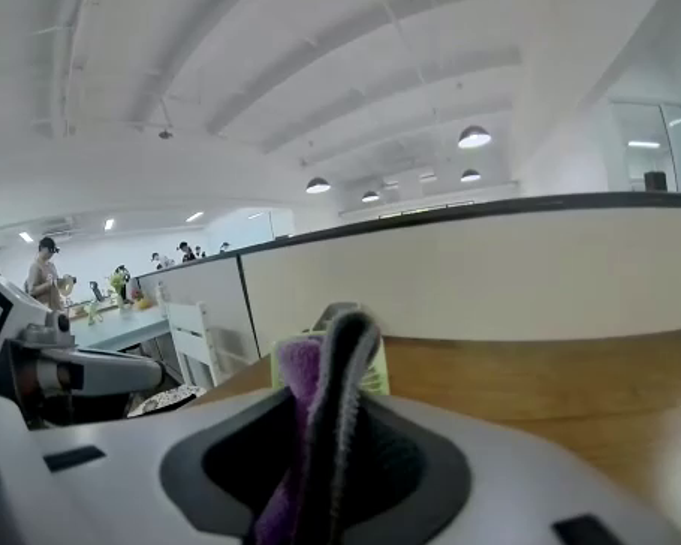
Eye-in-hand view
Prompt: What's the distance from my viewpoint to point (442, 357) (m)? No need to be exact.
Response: 0.41 m.

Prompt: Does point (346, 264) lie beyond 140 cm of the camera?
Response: No.

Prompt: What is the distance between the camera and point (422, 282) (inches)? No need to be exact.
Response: 19 in.

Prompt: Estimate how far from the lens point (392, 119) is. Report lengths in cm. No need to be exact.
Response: 410 cm.

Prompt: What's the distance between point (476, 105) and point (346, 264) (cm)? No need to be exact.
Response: 511 cm.

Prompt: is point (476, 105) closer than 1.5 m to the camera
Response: No.

